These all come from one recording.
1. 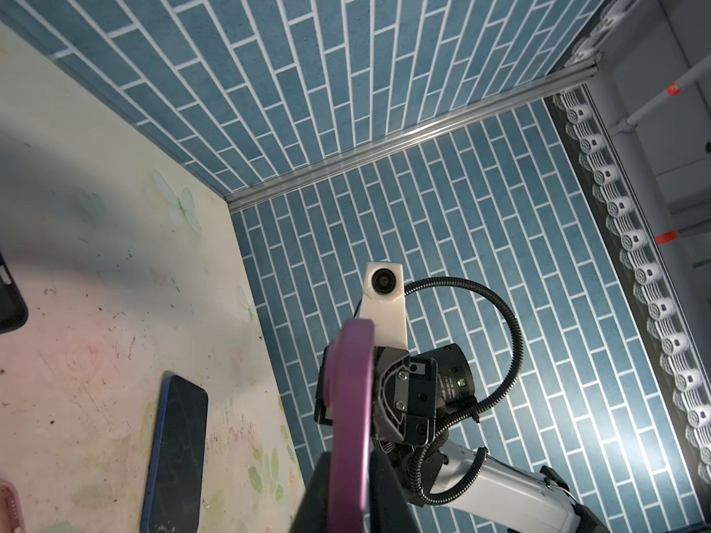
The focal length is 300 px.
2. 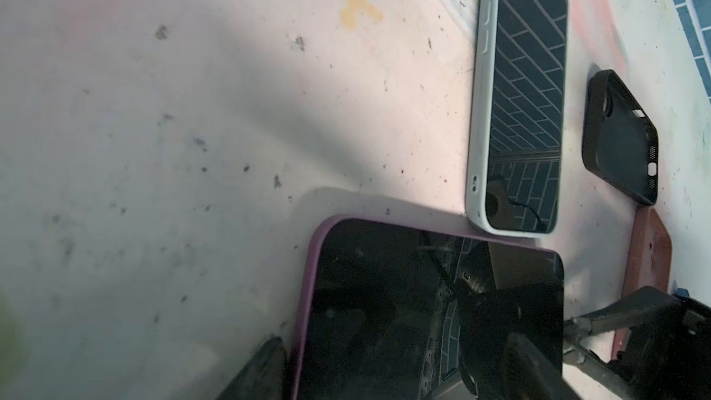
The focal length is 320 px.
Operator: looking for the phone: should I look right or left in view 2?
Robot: right
